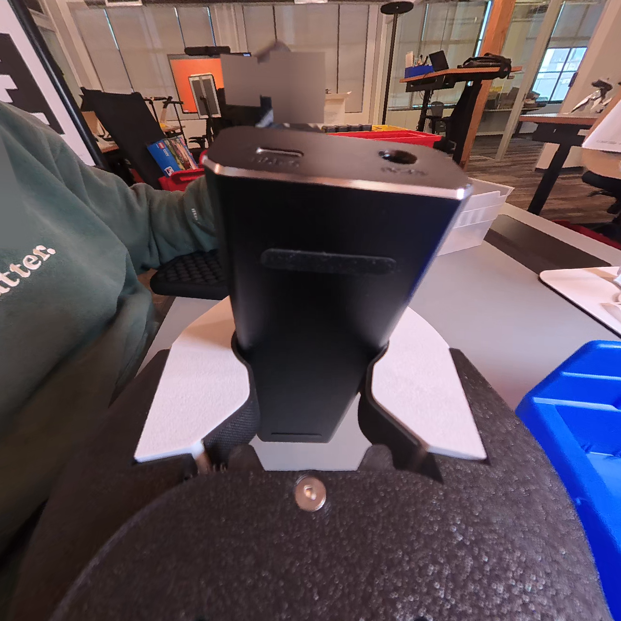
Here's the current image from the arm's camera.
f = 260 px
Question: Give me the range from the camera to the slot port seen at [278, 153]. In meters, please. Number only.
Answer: 0.049

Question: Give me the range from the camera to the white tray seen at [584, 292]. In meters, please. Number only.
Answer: 0.359

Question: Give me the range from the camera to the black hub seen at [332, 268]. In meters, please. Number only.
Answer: 0.059

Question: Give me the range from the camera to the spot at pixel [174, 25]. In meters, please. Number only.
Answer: 4.895

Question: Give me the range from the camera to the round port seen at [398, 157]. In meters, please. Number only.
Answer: 0.054

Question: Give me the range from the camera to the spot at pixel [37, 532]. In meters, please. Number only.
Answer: 0.048

